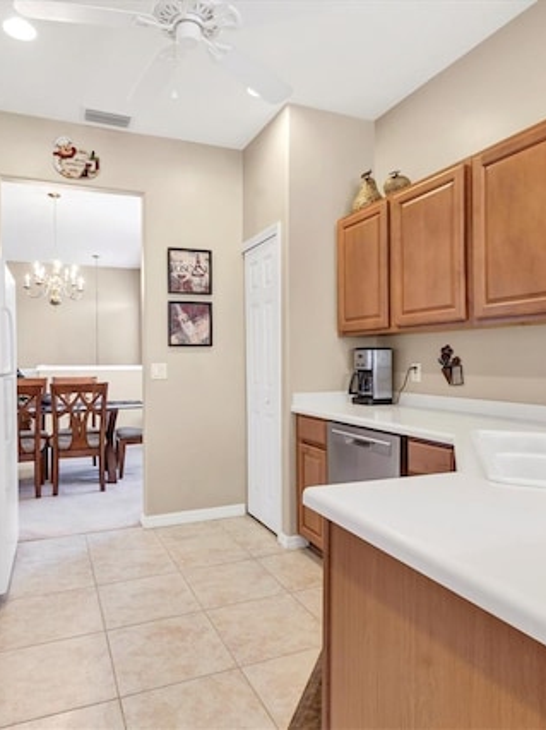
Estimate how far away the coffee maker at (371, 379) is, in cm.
299.8
